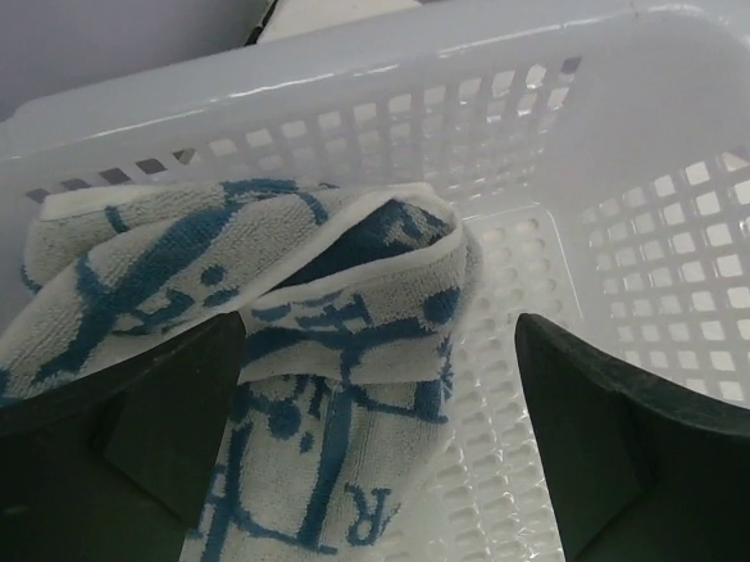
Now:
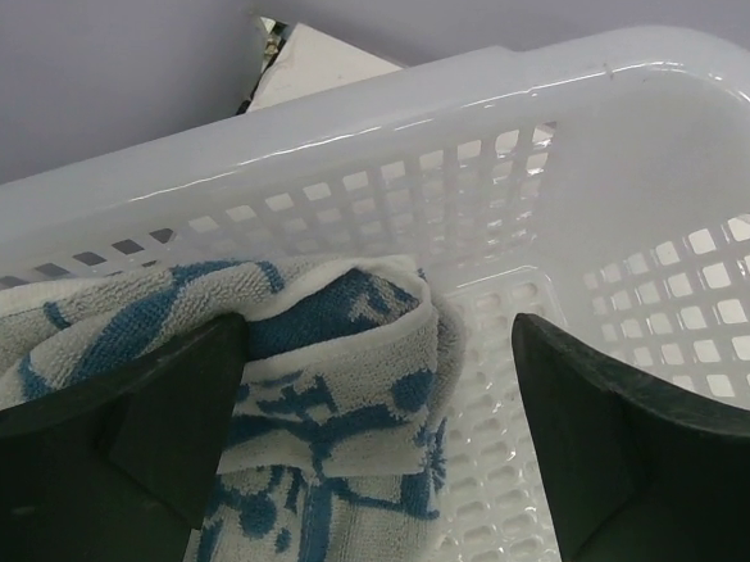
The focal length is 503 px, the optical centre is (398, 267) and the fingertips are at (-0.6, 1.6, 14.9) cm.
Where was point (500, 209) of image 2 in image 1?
[518, 142]
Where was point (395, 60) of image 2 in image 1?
out of view
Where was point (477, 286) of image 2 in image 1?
[485, 221]
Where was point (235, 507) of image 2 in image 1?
[264, 411]
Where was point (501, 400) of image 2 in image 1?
[503, 325]
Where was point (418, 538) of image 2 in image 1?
[429, 439]
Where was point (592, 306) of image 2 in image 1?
[590, 238]
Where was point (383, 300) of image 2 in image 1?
[416, 226]
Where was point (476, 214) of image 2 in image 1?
[496, 146]
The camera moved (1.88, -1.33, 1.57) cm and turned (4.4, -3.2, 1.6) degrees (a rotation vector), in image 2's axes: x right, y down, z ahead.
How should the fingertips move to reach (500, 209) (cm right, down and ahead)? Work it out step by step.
Same point in image 1: (518, 142)
Lens distortion: small
With the camera's turn undone = (518, 142) rotated by (-4.4, 3.2, -1.6) degrees = (543, 177)
Disparity in x = 543 - 500 = 43 px
Pixels from centre = 543 - 398 = 145 px
Depth = (focal length * move right - pixels from centre * move ahead) / disparity = (503 * 1.88 - 145 * 1.57) / 43 = (945.64 - 227.65) / 43 = 717.99 / 43 = 16.7 cm
Right of the camera = (x - centre x) * depth / focal length = (500 - 398) * 16.7 / 503 = 3.4 cm
Down from the camera = (y - centre y) * depth / focal length = (209 - 267) * 16.7 / 503 = -1.9 cm
From the fingertips = (right, down, depth) - fingertips = (3.4, -1.9, 16.7) - (-0.6, 1.6, 14.9) = (4.0, -3.5, 1.8) cm
Is that point where the fingertips would close? no
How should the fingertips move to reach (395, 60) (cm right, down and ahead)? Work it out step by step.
Same point in image 1: out of view, so can't triangulate
Depth by eye ≈ 25.1 cm
Right of the camera = (x - centre x) * depth / focal length = (395 - 398) * 25.1 / 503 = -0.1 cm
Down from the camera = (y - centre y) * depth / focal length = (60 - 267) * 25.1 / 503 = -10.3 cm
From the fingertips = (right, down, depth) - fingertips = (-0.1, -10.3, 25.1) - (-0.6, 1.6, 14.9) = (0.5, -11.9, 10.2) cm
Is that point where the fingertips would close? no
